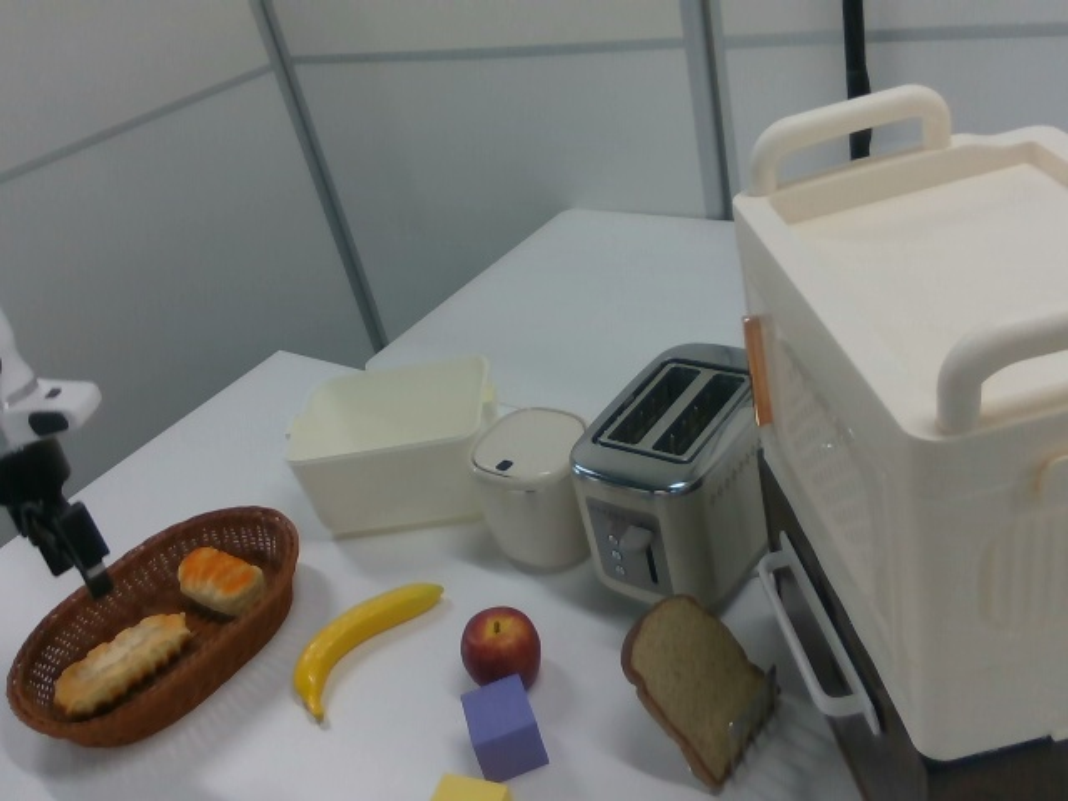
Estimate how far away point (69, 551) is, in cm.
97.0
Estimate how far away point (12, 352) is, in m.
0.926
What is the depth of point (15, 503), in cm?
94.8
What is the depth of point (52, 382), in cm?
96.5
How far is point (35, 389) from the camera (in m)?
0.945
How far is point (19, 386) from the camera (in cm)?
92.4
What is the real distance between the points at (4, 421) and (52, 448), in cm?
6.1
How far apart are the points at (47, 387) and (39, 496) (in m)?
0.102
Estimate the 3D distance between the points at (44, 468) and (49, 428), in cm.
5.1
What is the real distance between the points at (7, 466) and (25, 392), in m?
0.070
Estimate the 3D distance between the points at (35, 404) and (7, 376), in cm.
3.5
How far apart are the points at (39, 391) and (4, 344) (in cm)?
5.5
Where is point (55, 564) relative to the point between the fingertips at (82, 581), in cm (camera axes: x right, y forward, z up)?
-3.7, 2.1, 1.4
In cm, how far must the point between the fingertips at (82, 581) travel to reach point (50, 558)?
4.8
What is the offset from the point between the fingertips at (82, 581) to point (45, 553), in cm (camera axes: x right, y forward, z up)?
-4.3, 1.2, 2.7
